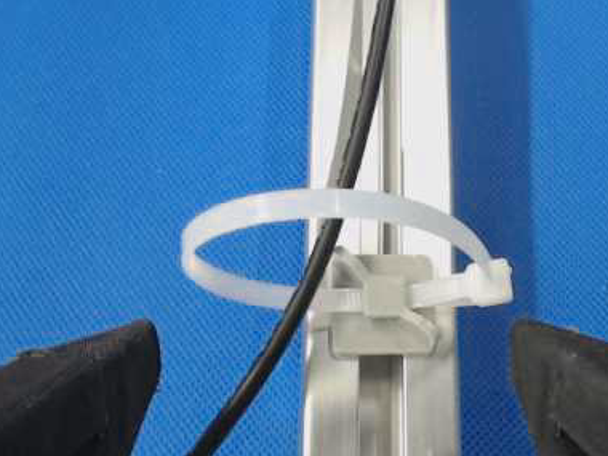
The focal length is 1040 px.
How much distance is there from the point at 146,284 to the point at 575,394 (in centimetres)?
12.0

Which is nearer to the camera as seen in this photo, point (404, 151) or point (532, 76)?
point (404, 151)

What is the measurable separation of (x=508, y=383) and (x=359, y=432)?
0.139ft

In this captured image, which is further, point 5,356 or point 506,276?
point 5,356

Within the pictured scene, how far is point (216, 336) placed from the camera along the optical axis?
0.22 metres

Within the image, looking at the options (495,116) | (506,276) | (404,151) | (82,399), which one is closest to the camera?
(82,399)

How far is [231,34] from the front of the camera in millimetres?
258

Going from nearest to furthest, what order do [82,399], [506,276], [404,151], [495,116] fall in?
[82,399] → [506,276] → [404,151] → [495,116]

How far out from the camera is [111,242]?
0.766 feet

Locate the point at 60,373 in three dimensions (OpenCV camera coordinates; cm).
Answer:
(-2.9, 1.8, 12.6)

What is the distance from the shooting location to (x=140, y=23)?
0.852ft

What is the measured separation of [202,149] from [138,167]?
0.050 feet

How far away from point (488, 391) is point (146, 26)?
0.12 m

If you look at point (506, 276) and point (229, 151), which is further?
point (229, 151)

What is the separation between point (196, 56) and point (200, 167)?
0.03 m

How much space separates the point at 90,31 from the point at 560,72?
11.5 centimetres

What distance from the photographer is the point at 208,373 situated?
220 millimetres

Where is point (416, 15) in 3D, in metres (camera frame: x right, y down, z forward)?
(0.025, -0.047, 0.234)

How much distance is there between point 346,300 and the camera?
191 mm

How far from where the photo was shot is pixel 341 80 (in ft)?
0.74

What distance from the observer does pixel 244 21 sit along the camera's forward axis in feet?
0.85

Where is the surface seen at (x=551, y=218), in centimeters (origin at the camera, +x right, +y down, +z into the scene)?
(5.7, -0.2, 23.7)

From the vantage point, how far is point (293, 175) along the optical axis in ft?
0.79
